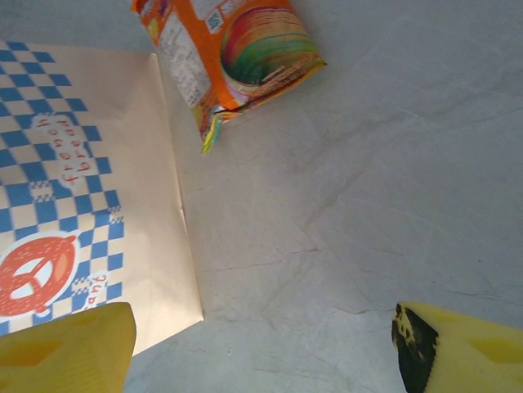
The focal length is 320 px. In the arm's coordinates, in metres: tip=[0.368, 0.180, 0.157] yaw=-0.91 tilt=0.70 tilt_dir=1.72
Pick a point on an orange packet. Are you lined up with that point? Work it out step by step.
Orange packet: pixel (229, 57)
Spot straight below the gripper: (392, 227)
Offset right in the picture ≈ -0.094 m
Offset up in the picture ≈ 0.110 m
Picture right, in the arm's axes = (cos(yaw), sin(yaw)) = (cos(-0.91), sin(-0.91)) = (0.614, -0.790)
Picture up, in the arm's axes = (-sin(yaw), cos(yaw)) = (0.790, 0.614)
Move = offset right × picture right + offset up × picture up = -0.094 × (0.614, -0.790) + 0.110 × (0.790, 0.614) = (0.029, 0.142) m
Target = tip + move = (0.368, 0.180) + (0.029, 0.142) = (0.397, 0.322) m
Distance to move = √(0.029² + 0.142²) = 0.145 m
Lined up (within 0.02 m)? 0.145 ≥ 0.02, so no
